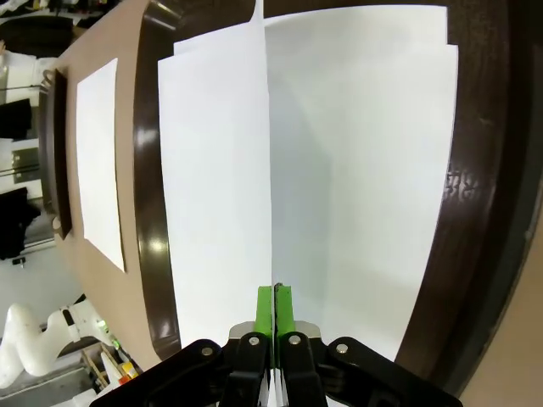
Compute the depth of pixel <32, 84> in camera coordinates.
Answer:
276.5 centimeters
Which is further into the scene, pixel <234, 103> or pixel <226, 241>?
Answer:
pixel <226, 241>
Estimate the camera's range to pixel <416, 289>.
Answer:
13.7 centimeters
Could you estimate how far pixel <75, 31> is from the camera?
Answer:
157.0 centimeters
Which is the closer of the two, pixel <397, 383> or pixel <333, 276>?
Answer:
pixel <397, 383>
